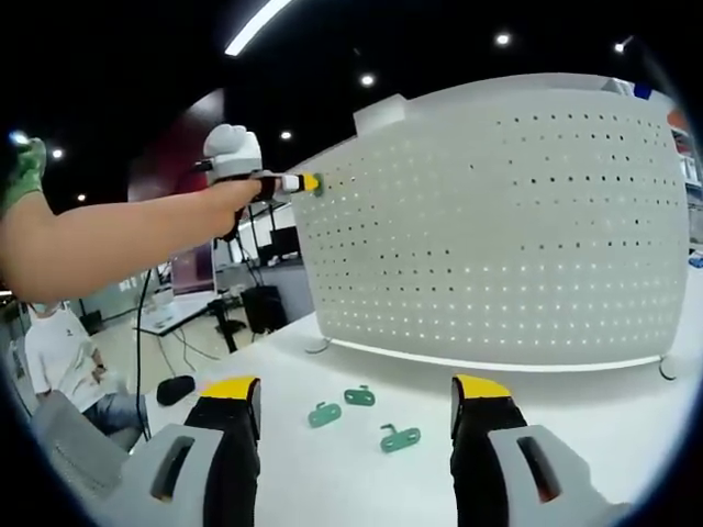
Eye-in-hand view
Between the surface at [212, 150] and the surface at [221, 283], the one that lies farther from the camera is the surface at [221, 283].
Comparing the surface at [533, 315] and the surface at [420, 437], the smaller distance from the camera belongs to the surface at [420, 437].
Given the surface at [191, 261] and the surface at [432, 216], the farther one from the lens is the surface at [191, 261].
distance from the surface at [212, 150] to the surface at [432, 216] is roughly 29.7 centimeters
Taking depth into account, the surface at [191, 261] and the surface at [420, 437] are 83.3 centimeters apart.
The depth of the surface at [383, 340] is 39.6 centimeters.
A straight line from the surface at [221, 283] to the surface at [383, 340] would be 506.7 centimeters long.
